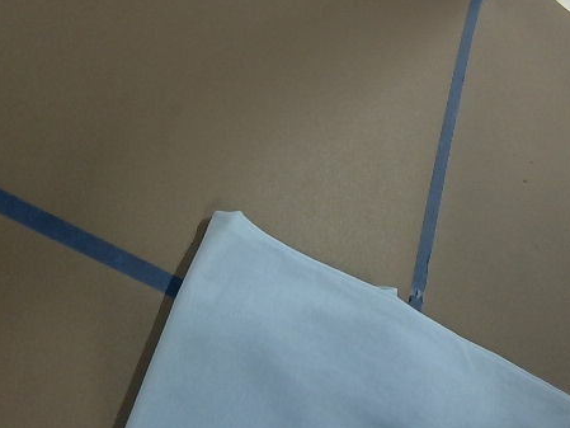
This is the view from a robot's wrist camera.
**Question:** From this vantage point, how far off is pixel 484,415? No need to be exact.
**Answer:** Estimated at 35 cm.

**Question:** Is pixel 56,89 in excess of 50 cm from the lens? (yes/no)
**Answer:** No

**Question:** What distance separates pixel 480,386 from the camera? No need to be exact.
**Answer:** I'd estimate 35 cm.

**Question:** What's farther from the viewpoint: pixel 486,26 or pixel 262,122?
**Answer:** It would be pixel 486,26.

**Question:** Depth estimate for pixel 397,236, please. No need to be exact.
**Answer:** I'd estimate 36 cm.

**Question:** how far pixel 480,386 from pixel 56,89
No need to be exact.
**Answer:** Somewhere around 29 cm.

**Question:** I want to know how far pixel 403,324 is from the camera. No need to be exact.
**Answer:** 34 cm.

**Question:** Next, the distance between pixel 403,324 and pixel 484,415. No need to be exact.
**Answer:** The distance is about 7 cm.

